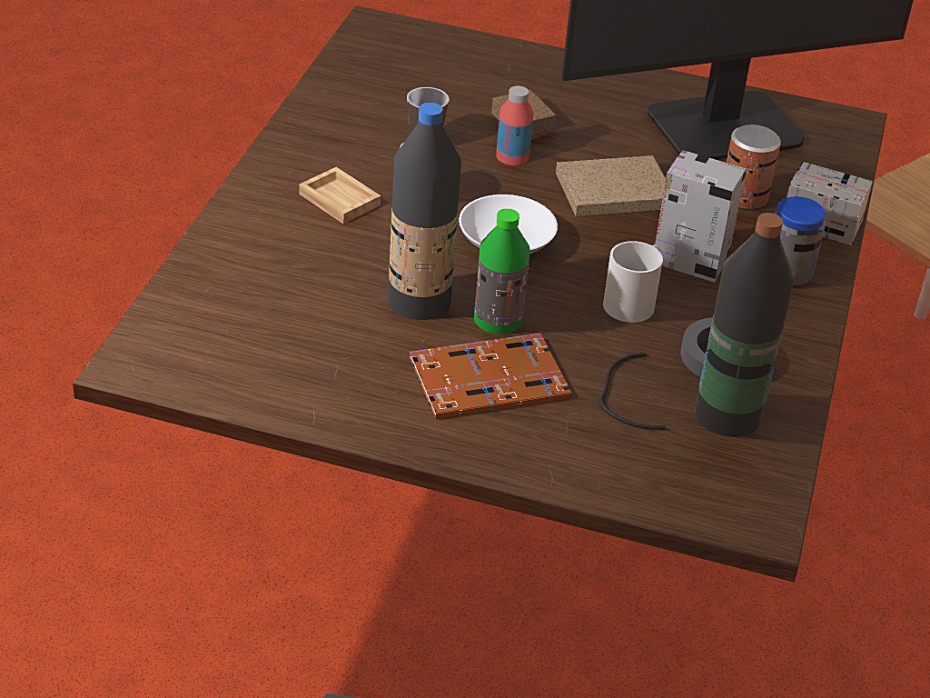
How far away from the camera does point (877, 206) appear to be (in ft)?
10.88

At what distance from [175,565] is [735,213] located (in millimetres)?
1277

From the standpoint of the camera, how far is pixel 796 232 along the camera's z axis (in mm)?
2384

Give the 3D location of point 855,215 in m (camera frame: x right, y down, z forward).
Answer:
(0.577, -0.196, 2.503)

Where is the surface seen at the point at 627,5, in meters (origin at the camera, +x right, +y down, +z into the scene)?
(0.244, -0.516, 2.550)

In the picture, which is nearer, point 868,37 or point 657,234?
point 657,234

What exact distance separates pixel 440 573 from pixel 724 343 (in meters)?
1.16

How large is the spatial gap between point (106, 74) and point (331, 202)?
2077 millimetres

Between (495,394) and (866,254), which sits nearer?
(495,394)

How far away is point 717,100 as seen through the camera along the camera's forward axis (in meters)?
2.74

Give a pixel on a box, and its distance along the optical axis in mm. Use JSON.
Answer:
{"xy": [612, 184], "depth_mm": 2582}

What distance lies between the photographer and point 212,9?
15.379ft

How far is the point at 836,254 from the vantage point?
2517 mm

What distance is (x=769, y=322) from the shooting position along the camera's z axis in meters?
2.07

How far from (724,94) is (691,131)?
7.9cm

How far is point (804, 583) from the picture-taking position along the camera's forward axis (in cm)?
315.5

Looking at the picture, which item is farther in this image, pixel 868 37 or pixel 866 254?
pixel 866 254

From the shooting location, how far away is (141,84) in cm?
435.9
